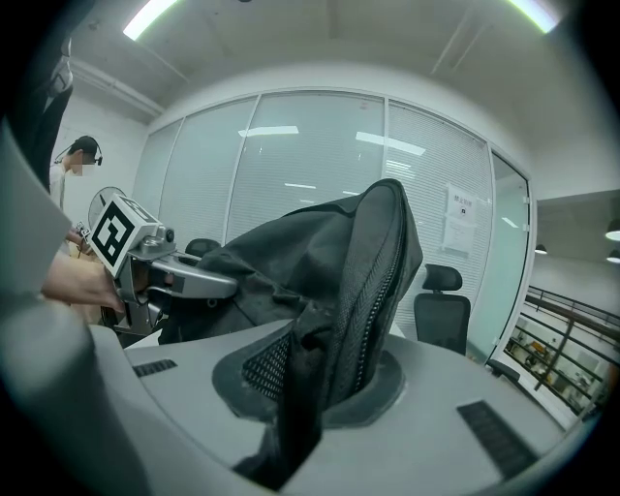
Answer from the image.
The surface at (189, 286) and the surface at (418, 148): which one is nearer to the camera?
I'd say the surface at (189, 286).
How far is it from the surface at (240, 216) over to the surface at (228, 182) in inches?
It's about 12.3 in.
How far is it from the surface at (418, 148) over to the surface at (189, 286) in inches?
roughly 54.3 in
